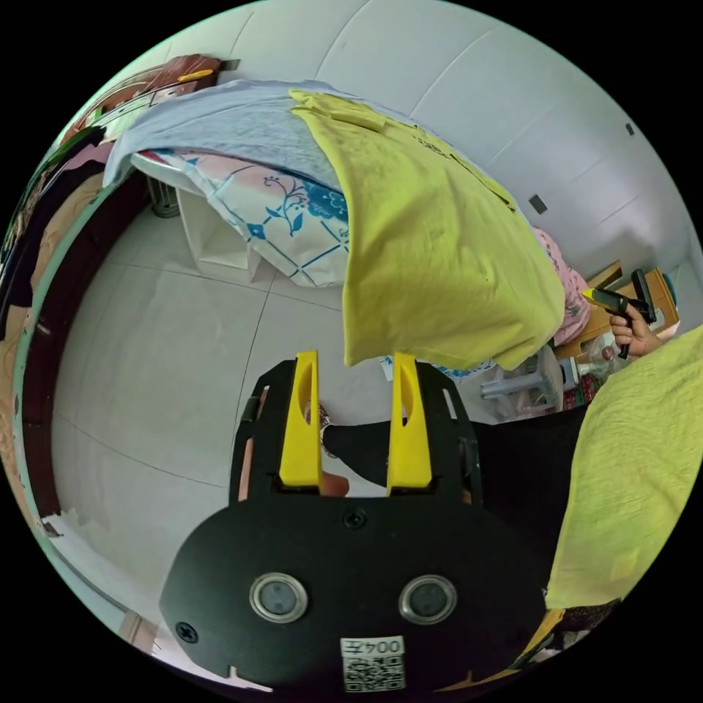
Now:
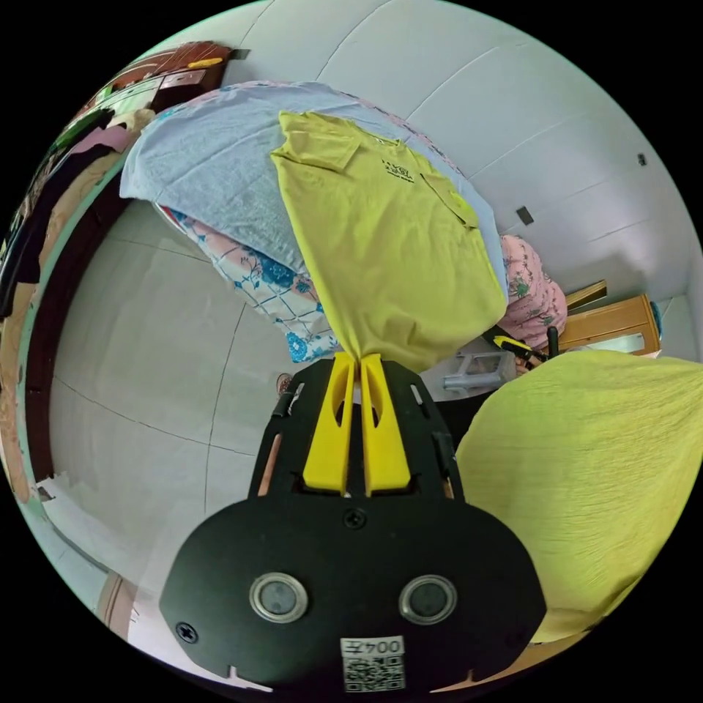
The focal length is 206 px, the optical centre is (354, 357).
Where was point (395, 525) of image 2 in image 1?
on the gripper
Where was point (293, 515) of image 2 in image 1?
on the gripper
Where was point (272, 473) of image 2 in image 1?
on the gripper
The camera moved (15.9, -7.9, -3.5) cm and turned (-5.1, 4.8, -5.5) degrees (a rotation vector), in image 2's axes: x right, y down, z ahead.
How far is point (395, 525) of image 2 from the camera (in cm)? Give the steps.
In image 1: it moves with the camera, so can't triangulate
Depth: about 4.5 cm
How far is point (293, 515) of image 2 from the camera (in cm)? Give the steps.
In image 1: it moves with the camera, so can't triangulate
Depth: about 4.6 cm
